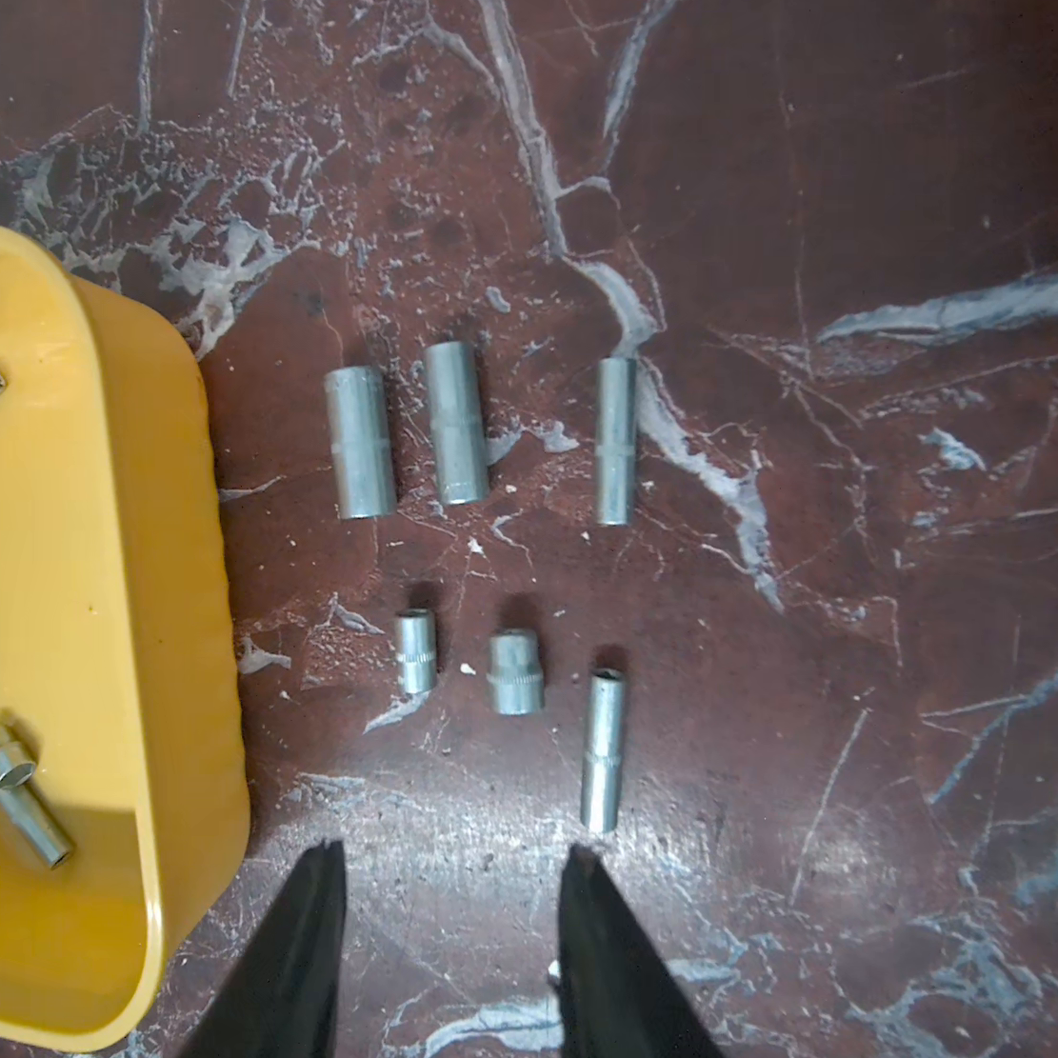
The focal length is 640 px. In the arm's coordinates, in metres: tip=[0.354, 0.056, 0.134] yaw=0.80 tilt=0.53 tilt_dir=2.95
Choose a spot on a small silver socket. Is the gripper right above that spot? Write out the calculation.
Small silver socket: at (518, 679)
Going straight down, the gripper lands at: (562, 667)
Offset right in the picture ≈ -0.011 m
Offset up in the picture ≈ -0.001 m
Picture right, in the arm's axes = (cos(yaw), sin(yaw)) = (cos(0.80), sin(0.80)) = (0.697, 0.717)
Picture up, in the arm's axes = (-sin(yaw), cos(yaw)) = (-0.717, 0.697)
Move = offset right × picture right + offset up × picture up = -0.011 × (0.697, 0.717) + (-0.001) × (-0.717, 0.697) = (-0.007, -0.009) m
Target = tip + move = (0.354, 0.056) + (-0.007, -0.009) = (0.347, 0.047) m
Distance to move = √((-0.007)² + (-0.009)²) = 0.011 m
Lined up (within 0.02 m)? 0.011 < 0.02, so yes
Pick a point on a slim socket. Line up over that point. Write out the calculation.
Slim socket: at (353, 386)
Going straight down, the gripper lands at: (562, 667)
Offset right in the picture ≈ -0.065 m
Offset up in the picture ≈ 0.086 m
Picture right, in the arm's axes = (cos(yaw), sin(yaw)) = (cos(0.80), sin(0.80)) = (0.697, 0.717)
Picture up, in the arm's axes = (-sin(yaw), cos(yaw)) = (-0.717, 0.697)
Move = offset right × picture right + offset up × picture up = -0.065 × (0.697, 0.717) + 0.086 × (-0.717, 0.697) = (-0.107, 0.013) m
Target = tip + move = (0.354, 0.056) + (-0.107, 0.013) = (0.247, 0.069) m
Distance to move = √((-0.107)² + 0.013²) = 0.108 m
Lined up before moving (within 0.02 m)? 0.108 ≥ 0.02, so no
